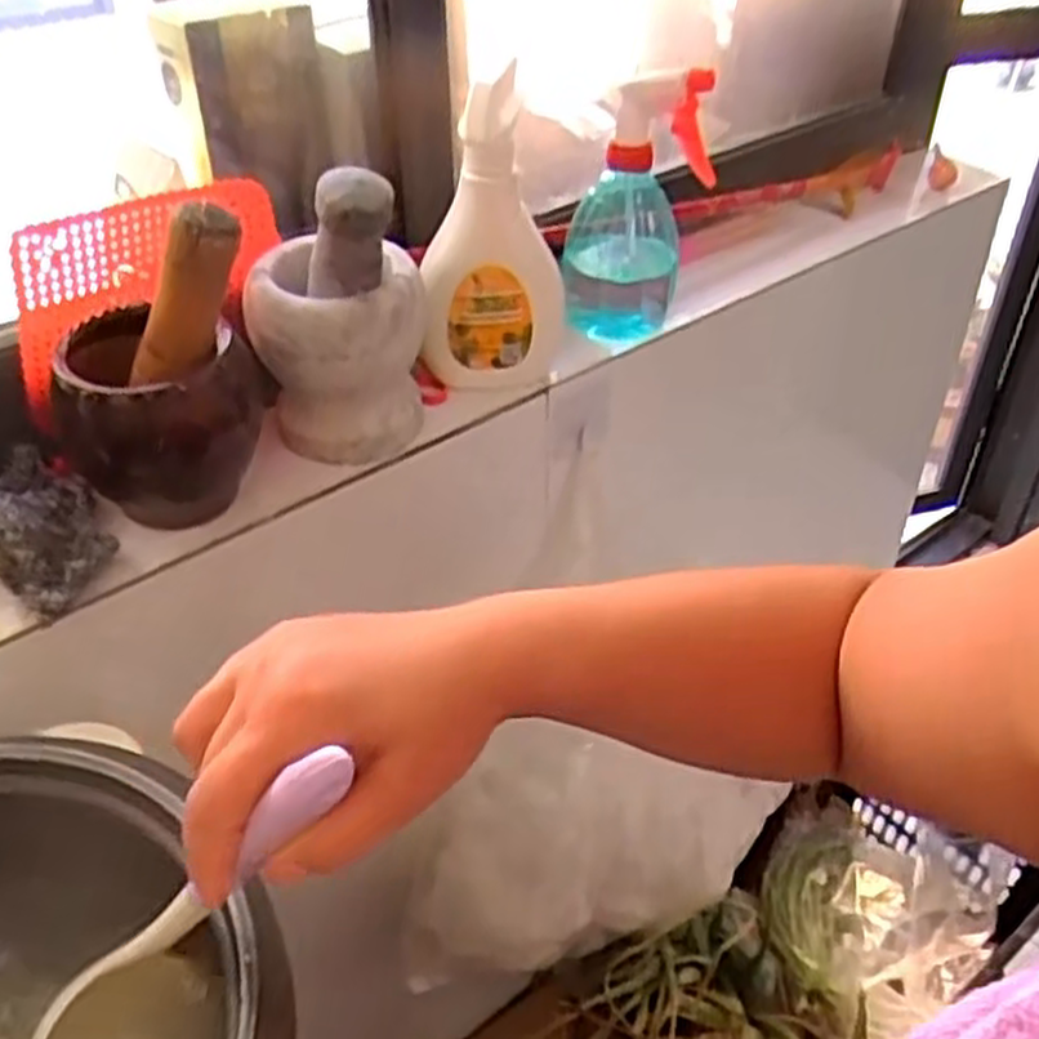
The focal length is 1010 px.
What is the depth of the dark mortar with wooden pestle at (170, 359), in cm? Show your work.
Edges: (186, 202), (186, 527)
Actual size ≈ 17.6 cm
Size in the image = 527 - 202 = 325 px
Distance from the camera = focal length × actual size / size in the image = 1010 × 17.6 / 325 = 54.7 cm
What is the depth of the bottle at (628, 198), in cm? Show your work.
Edges: (697, 67), (595, 340)
Actual size ≈ 20.5 cm
Size in the image = √((697 - 595)² + (340 - 67)²) = 291 px
Distance from the camera = focal length × actual size / size in the image = 1010 × 20.5 / 291 = 71.2 cm
